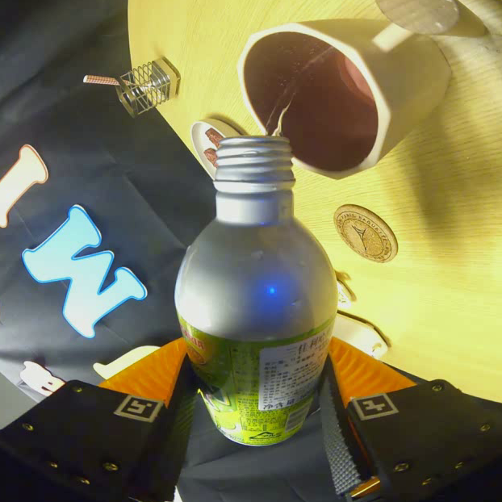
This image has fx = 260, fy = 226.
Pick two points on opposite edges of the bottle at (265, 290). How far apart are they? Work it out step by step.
Real size ~ 5.8 cm
Edge pixels: (175, 290), (336, 290)
Size in pixels = 336 - 175 = 161 px
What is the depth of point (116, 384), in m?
0.080
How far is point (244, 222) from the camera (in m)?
0.086
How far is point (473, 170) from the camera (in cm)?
17.9
